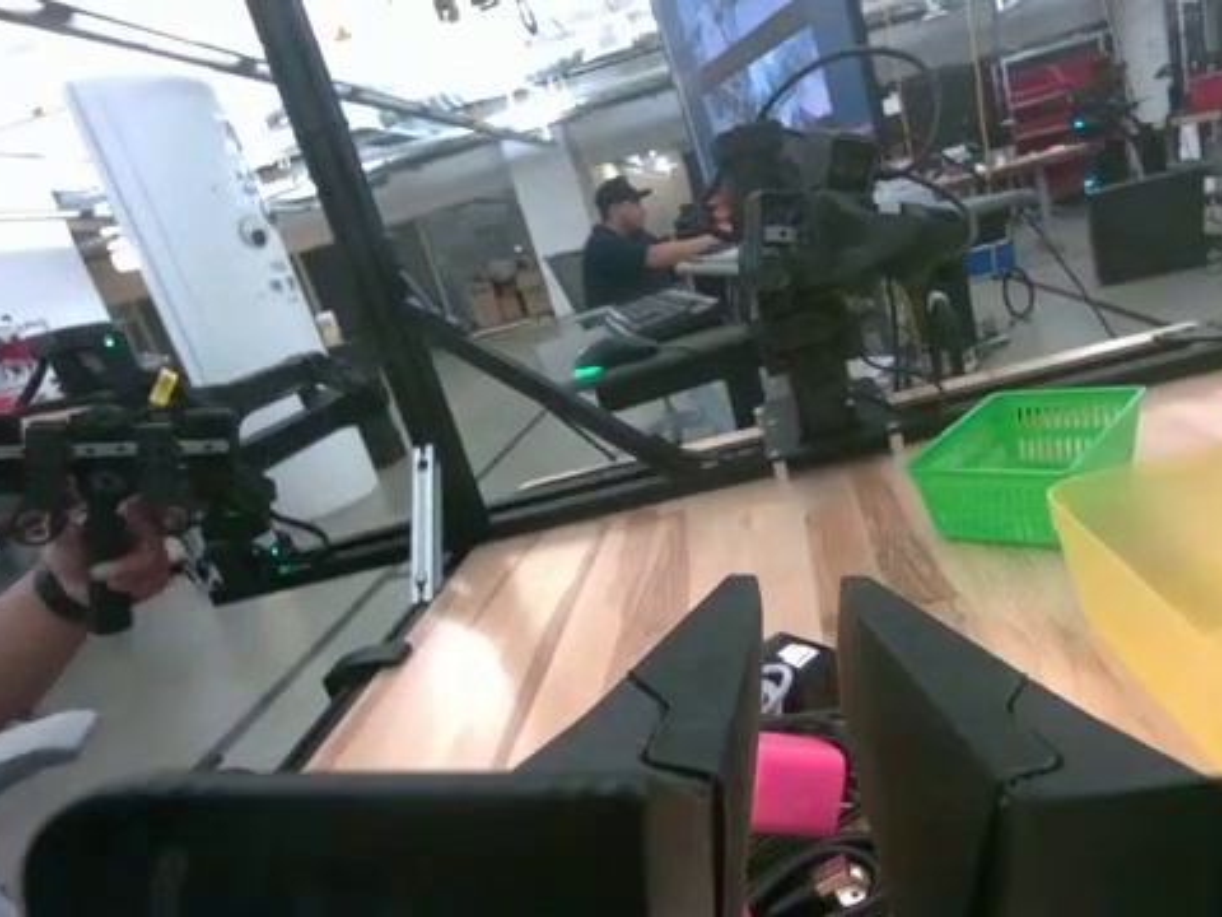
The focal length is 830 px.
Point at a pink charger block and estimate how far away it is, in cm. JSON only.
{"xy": [800, 778], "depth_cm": 30.8}
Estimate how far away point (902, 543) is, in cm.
57.0
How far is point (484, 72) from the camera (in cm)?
398.2
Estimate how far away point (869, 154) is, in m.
0.600
